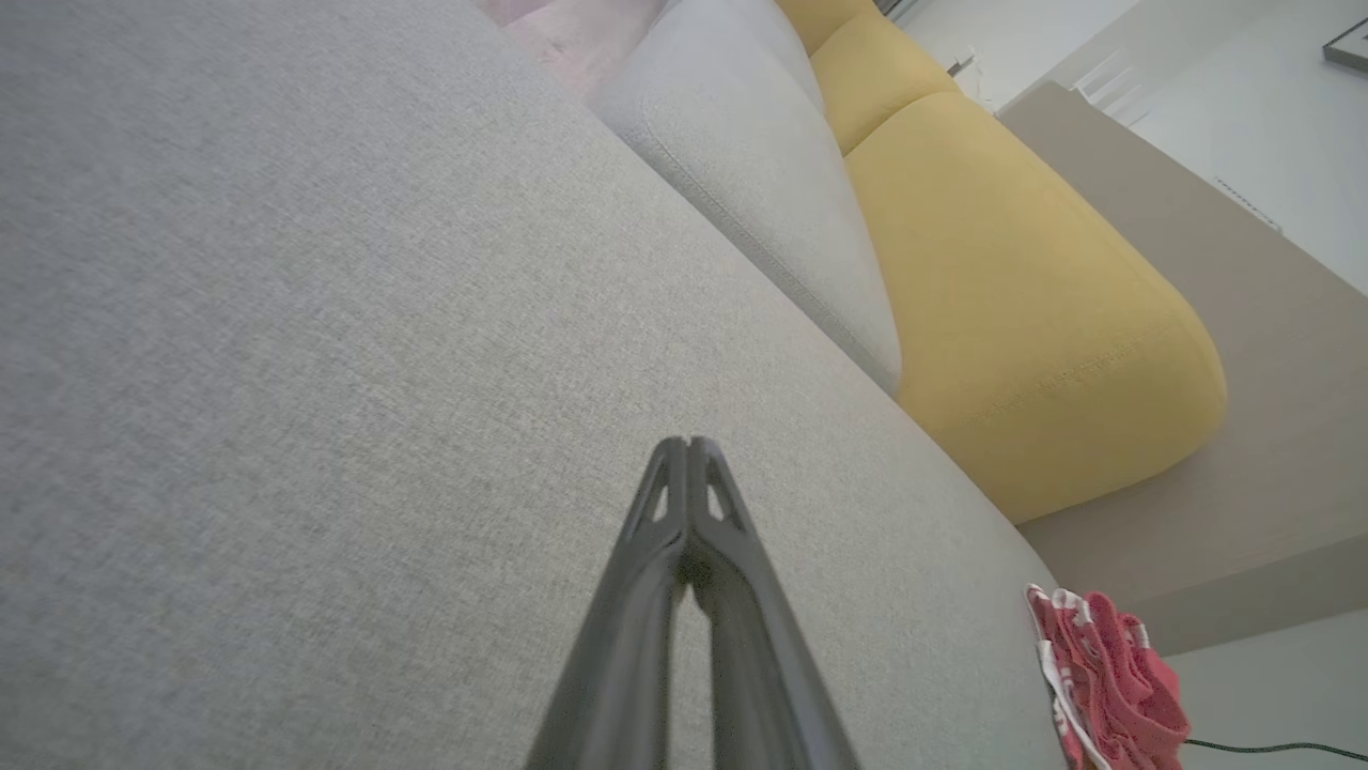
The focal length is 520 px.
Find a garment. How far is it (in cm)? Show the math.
Location: (1105, 679)
Edges: (1052, 690), (1164, 662)
Apparent span = √((1164 − 1052)² + (690 − 662)²) = 115 px
True span ≈ 9.6 cm
Depth = focal length × true span / apparent span = 520 × 9.6 / 115 = 43.4 cm
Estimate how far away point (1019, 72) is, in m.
1.65
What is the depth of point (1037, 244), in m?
0.81
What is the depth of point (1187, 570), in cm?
70.0
